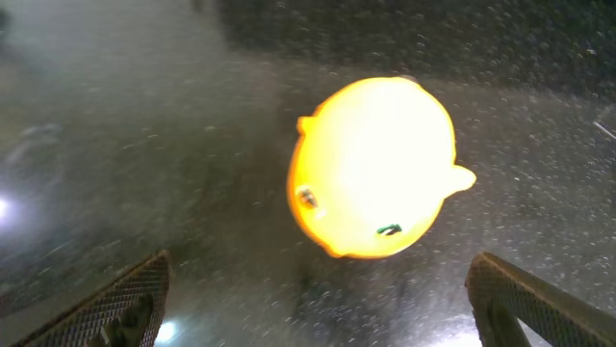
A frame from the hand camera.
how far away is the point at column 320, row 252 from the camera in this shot approximately 22.7 centimetres
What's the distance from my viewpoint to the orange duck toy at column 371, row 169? approximately 12.4 centimetres
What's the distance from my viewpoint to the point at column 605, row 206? approximately 20.6 centimetres
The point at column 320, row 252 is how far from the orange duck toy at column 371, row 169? approximately 11.8 centimetres
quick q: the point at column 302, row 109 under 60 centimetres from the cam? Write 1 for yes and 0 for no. 1
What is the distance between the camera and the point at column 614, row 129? approximately 21.8 centimetres
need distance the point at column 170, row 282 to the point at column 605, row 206 approximately 31.0 centimetres
